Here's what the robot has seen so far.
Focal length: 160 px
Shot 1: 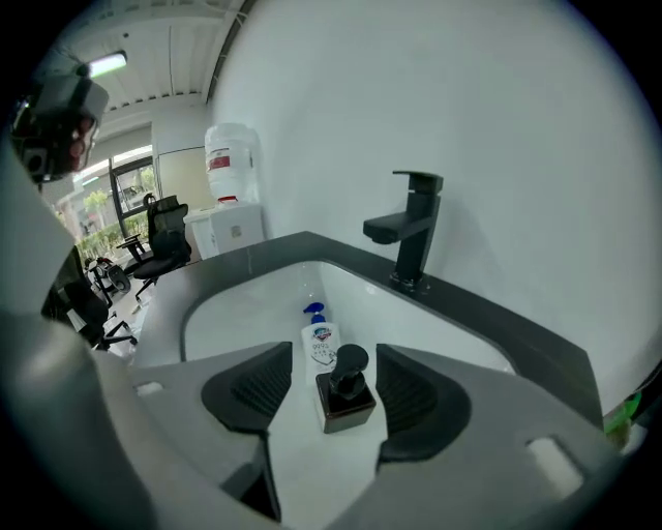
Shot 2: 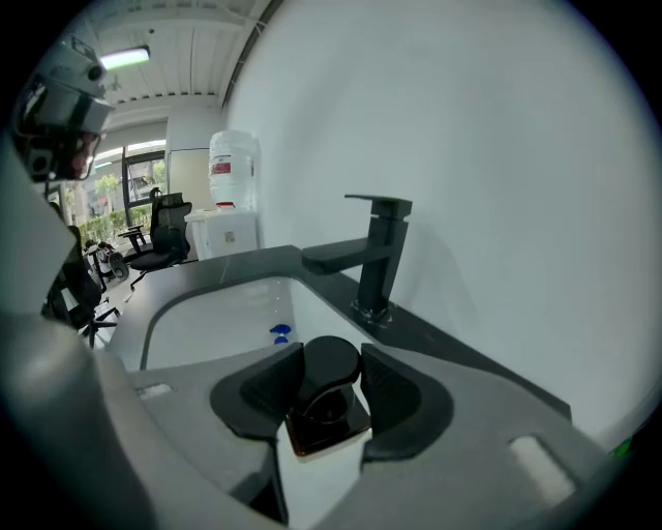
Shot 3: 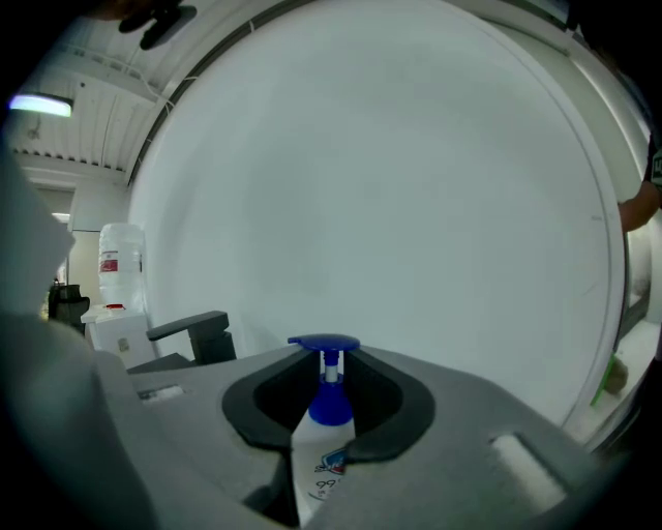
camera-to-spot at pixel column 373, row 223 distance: 0.15 metres
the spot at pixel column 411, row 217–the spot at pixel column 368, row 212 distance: 0.04 metres
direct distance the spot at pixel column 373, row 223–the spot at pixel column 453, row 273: 0.09 metres
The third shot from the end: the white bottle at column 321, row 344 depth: 0.26 metres
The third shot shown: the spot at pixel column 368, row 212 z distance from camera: 0.15 metres
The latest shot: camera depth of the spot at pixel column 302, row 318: 0.18 metres
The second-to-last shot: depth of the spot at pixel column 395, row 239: 0.19 metres
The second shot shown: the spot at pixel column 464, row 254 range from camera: 0.18 metres
